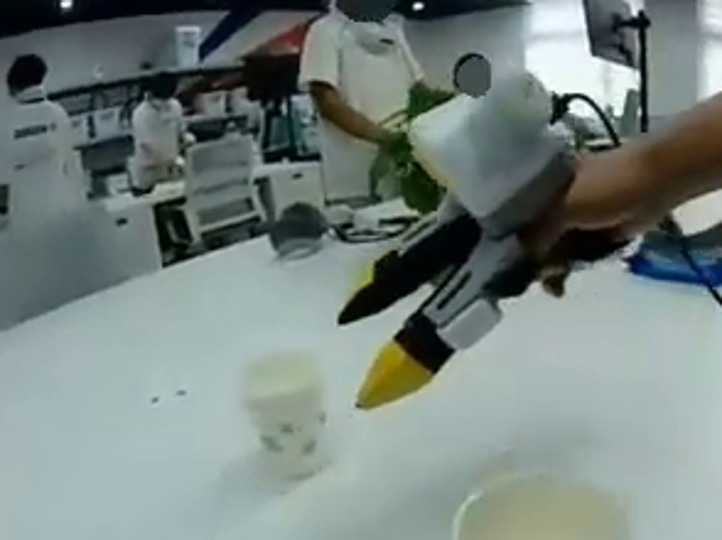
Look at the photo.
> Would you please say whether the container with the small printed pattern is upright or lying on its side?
It is standing upright.
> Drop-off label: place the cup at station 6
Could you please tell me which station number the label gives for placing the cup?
The label gives station 6.
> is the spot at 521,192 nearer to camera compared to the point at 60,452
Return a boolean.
true
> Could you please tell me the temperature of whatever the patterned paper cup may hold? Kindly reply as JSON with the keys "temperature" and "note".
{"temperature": null, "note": "Sorry, the temperature can't be told from a photo."}
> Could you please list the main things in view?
Cups, a hand-held gripper, an arm, a white tabletop, people, a chair, a green plant and a monitor.
